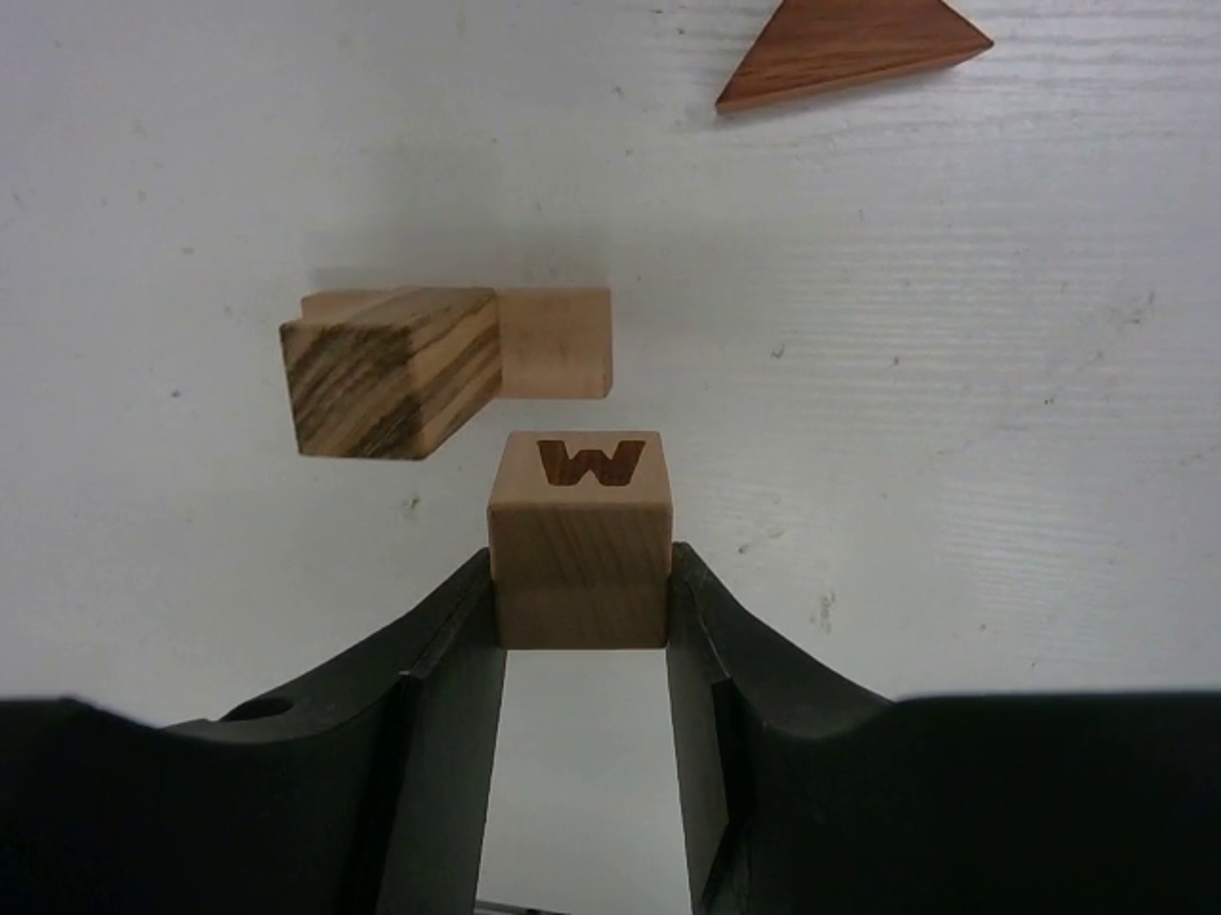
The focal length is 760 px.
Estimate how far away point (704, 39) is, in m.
0.189
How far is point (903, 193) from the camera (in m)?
0.195
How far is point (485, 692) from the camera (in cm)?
11.7
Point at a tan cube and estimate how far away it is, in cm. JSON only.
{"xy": [579, 509], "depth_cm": 12.1}
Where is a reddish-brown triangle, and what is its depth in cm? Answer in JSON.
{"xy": [821, 46], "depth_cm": 16.1}
